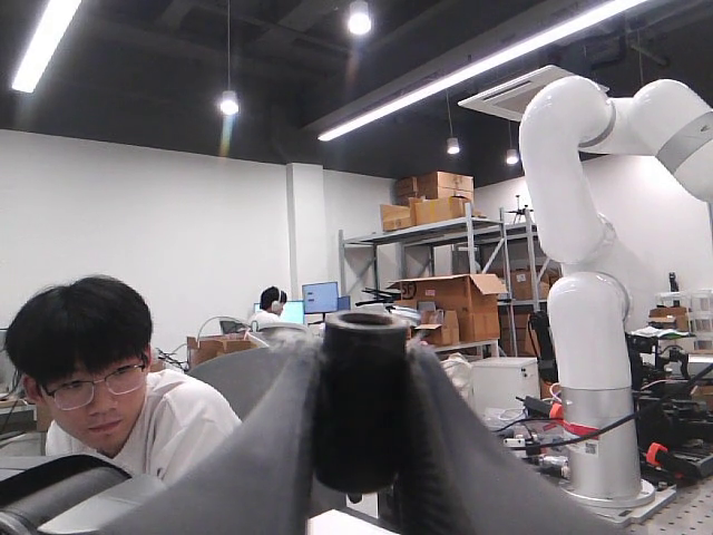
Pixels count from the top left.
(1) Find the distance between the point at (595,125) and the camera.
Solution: 0.77 m
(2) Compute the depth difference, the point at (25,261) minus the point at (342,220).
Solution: -1.63 m
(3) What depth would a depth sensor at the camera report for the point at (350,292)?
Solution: 4.79 m
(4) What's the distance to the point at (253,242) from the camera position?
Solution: 4.35 m
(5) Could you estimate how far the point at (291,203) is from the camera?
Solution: 4.67 m
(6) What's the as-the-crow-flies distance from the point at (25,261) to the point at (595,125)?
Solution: 3.48 m
